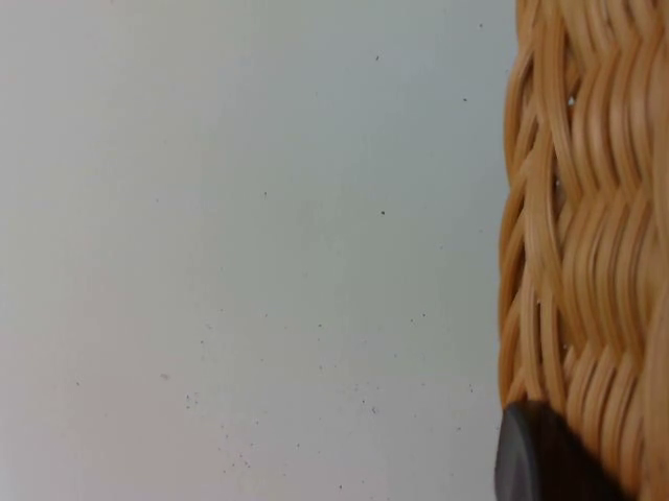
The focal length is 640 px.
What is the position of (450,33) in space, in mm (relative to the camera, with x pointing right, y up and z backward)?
(49, 101, -284)

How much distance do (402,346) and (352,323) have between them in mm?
25

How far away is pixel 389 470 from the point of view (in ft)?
0.88

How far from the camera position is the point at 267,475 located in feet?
0.82

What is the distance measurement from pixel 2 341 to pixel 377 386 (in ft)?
0.46

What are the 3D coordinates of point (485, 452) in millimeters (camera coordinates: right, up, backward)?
(65, -84, -285)

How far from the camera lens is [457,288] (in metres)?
0.28

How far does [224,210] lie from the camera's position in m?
0.25

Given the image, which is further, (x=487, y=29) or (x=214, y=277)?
(x=487, y=29)

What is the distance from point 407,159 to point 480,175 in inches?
1.47

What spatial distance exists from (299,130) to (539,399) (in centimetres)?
18.1

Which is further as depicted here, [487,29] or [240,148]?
[487,29]

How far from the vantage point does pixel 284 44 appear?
0.855ft

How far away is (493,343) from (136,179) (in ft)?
0.55

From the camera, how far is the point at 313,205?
0.857 feet

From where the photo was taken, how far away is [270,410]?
0.25m

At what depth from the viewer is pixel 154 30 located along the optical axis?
241 mm

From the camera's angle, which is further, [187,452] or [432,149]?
[432,149]

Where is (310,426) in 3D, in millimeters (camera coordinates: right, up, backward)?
(-11, -66, -257)

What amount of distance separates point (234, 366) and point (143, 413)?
3.6 centimetres

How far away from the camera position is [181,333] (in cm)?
23.9
